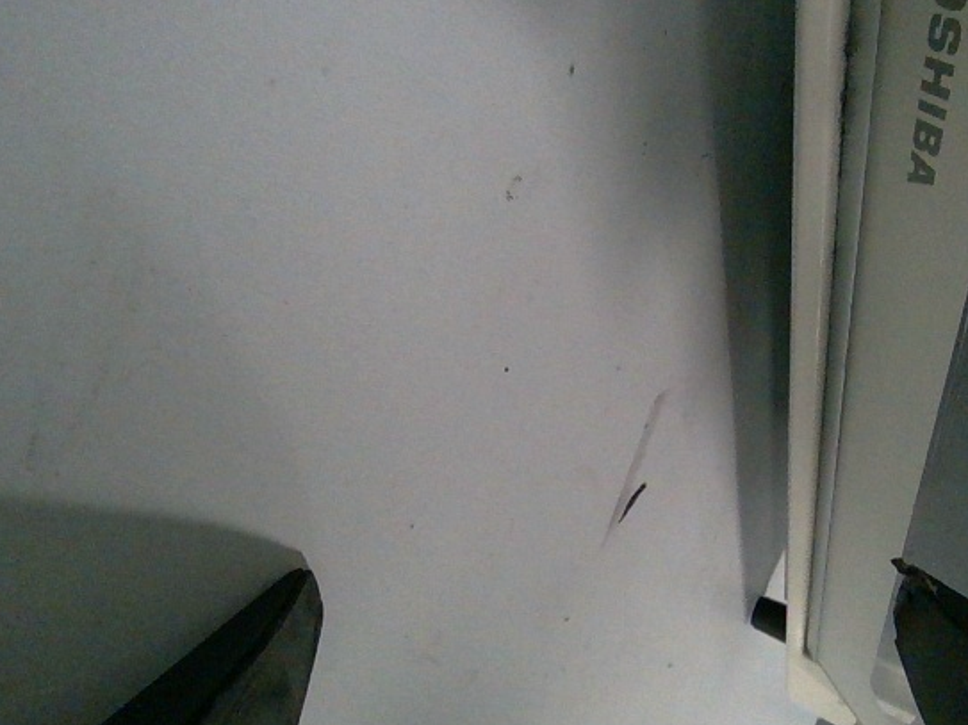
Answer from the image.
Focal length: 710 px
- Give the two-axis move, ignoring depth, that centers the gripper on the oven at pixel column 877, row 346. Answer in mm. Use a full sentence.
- Lining up the fingers on the oven at pixel column 877, row 346 means moving them 73mm right and 3mm up.
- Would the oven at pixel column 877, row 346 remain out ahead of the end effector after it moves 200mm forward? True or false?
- False
